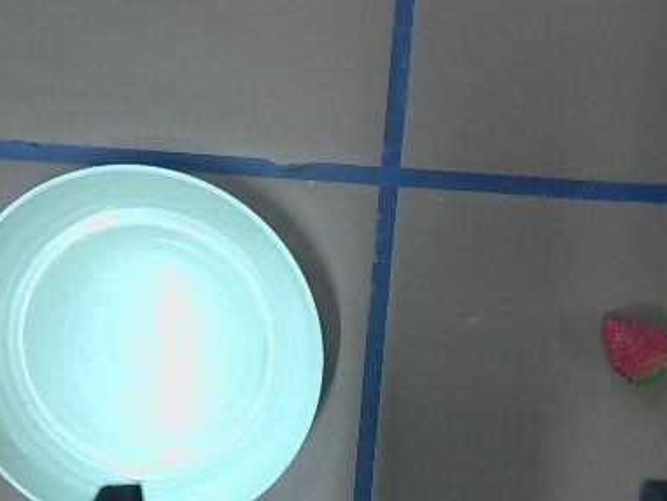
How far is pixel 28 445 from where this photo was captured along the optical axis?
438 millimetres

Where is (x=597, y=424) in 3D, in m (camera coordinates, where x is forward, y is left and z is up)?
(0.440, -0.144, -0.095)

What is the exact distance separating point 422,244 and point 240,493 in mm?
164

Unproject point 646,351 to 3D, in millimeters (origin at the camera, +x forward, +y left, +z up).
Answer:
(407, -156, -50)

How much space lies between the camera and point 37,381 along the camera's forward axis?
1.447ft

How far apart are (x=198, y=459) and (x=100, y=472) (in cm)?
5.5

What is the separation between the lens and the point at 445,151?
0.425 meters

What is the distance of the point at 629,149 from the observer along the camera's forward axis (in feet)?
1.382

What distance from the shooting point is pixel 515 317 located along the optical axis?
0.434m

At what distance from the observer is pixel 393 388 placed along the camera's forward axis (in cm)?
44.2

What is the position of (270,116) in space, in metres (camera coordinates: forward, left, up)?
(0.427, 0.032, 0.069)

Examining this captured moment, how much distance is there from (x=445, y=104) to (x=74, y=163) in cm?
19.6

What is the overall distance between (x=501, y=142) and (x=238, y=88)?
137mm

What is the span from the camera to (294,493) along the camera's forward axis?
0.452 m

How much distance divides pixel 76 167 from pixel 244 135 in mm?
91

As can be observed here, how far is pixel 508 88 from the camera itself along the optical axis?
420 mm

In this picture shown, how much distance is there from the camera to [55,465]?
44.0 cm

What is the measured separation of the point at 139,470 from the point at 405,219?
7.83 inches
